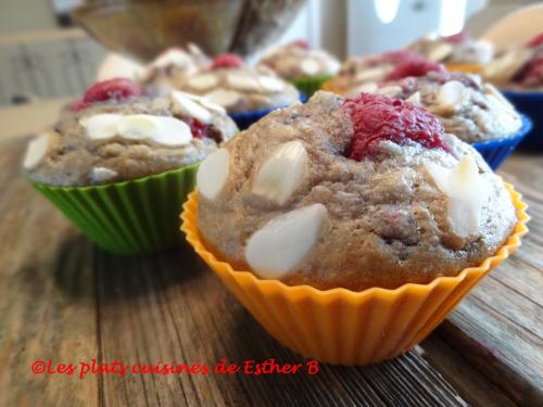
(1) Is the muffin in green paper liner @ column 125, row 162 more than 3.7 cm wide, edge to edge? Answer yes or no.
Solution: Yes
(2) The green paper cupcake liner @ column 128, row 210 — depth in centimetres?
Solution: 18.7
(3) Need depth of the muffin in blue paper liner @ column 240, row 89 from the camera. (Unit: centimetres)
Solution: 25.4
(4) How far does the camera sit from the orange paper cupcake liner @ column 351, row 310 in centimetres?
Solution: 12.7
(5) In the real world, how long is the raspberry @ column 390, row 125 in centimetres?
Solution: 2.2
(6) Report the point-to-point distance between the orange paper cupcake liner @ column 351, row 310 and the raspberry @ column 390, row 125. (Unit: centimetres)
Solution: 4.3
